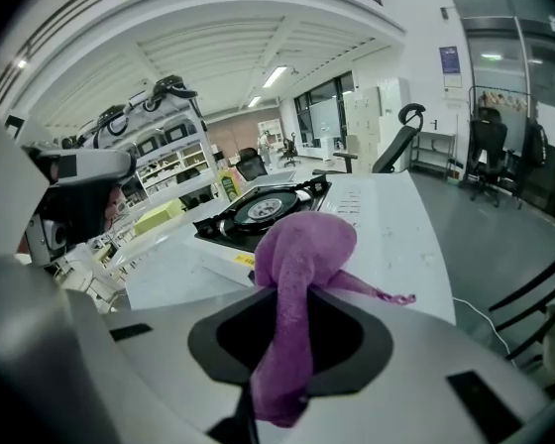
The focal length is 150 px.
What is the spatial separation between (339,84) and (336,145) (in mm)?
1797

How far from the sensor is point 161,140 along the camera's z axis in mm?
1164

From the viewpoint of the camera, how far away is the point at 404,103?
1.526 m

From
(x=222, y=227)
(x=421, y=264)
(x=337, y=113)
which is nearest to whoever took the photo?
(x=421, y=264)

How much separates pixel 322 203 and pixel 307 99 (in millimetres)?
5963

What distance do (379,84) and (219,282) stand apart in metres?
3.434

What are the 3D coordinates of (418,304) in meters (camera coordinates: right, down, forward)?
(0.167, 0.105, 0.124)

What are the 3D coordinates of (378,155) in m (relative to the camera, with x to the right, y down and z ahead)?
(1.927, -1.289, 2.344)

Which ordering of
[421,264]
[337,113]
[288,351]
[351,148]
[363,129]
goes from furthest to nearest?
[337,113]
[351,148]
[363,129]
[421,264]
[288,351]

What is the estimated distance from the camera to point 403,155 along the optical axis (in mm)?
1883

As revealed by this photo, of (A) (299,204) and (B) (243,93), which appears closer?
(A) (299,204)

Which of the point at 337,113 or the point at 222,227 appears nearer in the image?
the point at 222,227

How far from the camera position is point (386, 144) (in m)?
2.074

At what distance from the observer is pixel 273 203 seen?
0.968 feet

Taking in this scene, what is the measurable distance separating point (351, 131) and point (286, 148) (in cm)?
255.7

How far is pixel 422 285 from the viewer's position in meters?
0.139

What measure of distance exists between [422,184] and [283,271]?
8.641 feet

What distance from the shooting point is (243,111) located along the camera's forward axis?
15.762 ft

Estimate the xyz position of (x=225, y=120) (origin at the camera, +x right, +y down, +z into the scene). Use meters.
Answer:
(-2.017, -3.726, 4.786)

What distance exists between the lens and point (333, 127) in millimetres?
3907

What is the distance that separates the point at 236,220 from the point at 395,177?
0.503 metres

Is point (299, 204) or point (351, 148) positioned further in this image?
point (351, 148)

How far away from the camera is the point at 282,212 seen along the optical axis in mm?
250
